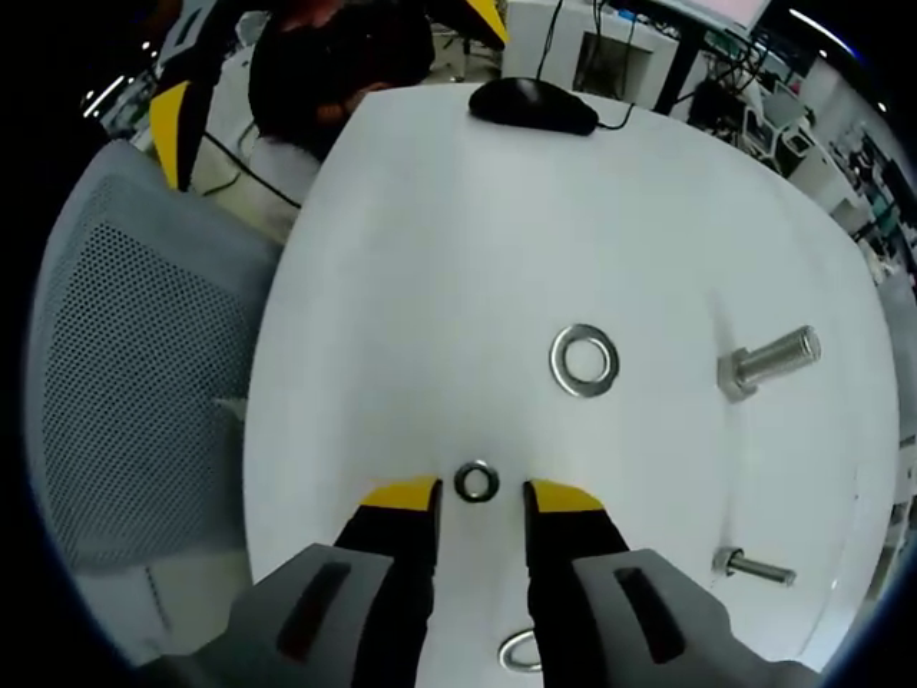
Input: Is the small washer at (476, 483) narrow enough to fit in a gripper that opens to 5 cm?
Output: yes
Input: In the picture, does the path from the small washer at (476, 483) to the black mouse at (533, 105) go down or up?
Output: up
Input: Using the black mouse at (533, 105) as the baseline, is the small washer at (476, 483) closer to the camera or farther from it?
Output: closer
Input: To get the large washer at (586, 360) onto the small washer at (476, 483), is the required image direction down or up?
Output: down
